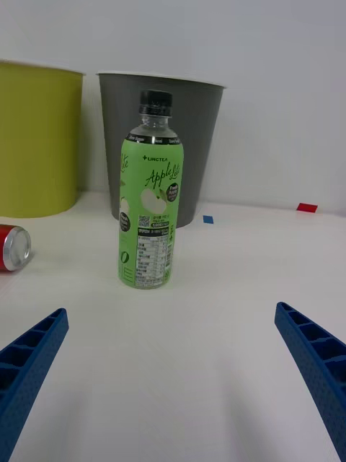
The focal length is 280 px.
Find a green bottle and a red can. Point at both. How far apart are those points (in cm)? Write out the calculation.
Green bottle: at (151, 161), depth ≈ 26.0 cm
Red can: at (16, 246), depth ≈ 32.5 cm
Difference in the image plane ≈ 18.1 cm
Depth difference = 32.5 - 26.0 = 6.5 cm
Straight-line distance = √(difference in the image plane² + depth difference²) = √(18.1² + 6.5²) = 19.2 cm
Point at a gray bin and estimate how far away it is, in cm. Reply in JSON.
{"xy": [194, 111], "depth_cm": 39.9}
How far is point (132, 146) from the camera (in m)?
0.26
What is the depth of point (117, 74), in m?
0.38
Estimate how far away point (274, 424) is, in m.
0.20
